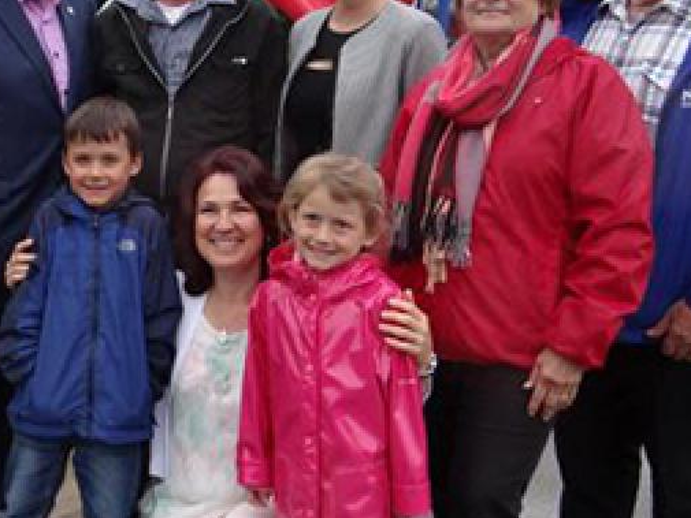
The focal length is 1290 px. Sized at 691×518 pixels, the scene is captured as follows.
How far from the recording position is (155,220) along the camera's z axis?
358 centimetres

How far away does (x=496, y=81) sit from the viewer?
3.13m

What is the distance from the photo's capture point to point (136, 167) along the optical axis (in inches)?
143

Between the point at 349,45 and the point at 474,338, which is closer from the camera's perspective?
the point at 474,338

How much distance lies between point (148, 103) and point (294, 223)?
0.90 metres

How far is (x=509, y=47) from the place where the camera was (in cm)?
321

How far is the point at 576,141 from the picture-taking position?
310 centimetres

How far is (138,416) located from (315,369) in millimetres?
639

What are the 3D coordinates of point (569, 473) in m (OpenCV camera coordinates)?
(0.68, 0.66, 4.08)

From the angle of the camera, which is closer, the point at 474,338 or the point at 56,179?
the point at 474,338

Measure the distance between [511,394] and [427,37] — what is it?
3.96 feet

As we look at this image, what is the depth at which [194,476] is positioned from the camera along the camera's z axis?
11.5 ft

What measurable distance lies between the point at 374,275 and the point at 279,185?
1.82 feet

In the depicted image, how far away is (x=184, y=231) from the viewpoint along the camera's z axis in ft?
11.7

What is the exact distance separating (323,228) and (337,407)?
1.43 feet

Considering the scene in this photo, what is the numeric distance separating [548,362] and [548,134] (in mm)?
538

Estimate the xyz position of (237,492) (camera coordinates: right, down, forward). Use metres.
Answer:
(-0.29, 0.63, 3.47)

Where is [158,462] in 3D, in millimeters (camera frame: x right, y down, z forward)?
(-525, 572, 3585)

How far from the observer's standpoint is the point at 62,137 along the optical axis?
3.84m

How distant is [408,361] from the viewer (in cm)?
313
